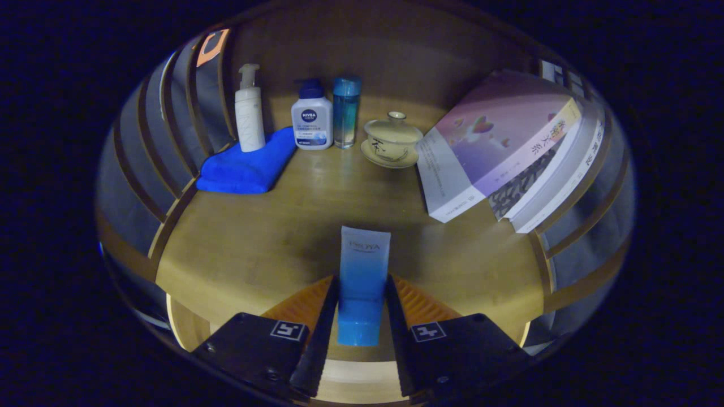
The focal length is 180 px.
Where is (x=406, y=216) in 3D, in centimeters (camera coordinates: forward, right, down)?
(20.0, 4.5, 1.4)

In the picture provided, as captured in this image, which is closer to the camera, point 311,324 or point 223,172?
point 311,324

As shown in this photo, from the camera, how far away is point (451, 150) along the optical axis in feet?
0.638

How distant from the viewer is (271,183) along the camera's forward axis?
8.18 inches

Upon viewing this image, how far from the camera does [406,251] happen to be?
0.170m

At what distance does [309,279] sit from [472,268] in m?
0.163

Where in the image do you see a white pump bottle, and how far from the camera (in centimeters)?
[249,110], 18.9 centimeters

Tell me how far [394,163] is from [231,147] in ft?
0.930

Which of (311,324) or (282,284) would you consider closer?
(311,324)

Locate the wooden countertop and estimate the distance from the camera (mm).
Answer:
(254, 248), 152 mm

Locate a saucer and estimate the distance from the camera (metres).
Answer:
(390,164), 0.244 metres

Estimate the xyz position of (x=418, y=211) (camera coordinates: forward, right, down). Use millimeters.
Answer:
(208, 60, 7)

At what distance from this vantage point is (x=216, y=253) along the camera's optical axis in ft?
0.448

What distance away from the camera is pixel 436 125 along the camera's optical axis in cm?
24.7

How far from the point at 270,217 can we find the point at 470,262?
22.4cm

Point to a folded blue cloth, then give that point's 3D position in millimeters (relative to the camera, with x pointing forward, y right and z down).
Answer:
(249, 167), at (197, -154, -58)

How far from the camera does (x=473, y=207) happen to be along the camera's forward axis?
22.1 cm

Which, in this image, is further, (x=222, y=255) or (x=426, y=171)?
(x=426, y=171)

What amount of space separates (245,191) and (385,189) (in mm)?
182

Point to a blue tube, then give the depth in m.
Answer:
[363, 277], 0.122 m

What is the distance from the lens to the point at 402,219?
197 millimetres

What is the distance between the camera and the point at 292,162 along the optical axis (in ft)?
0.817

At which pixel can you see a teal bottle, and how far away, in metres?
[345, 110], 0.223 metres
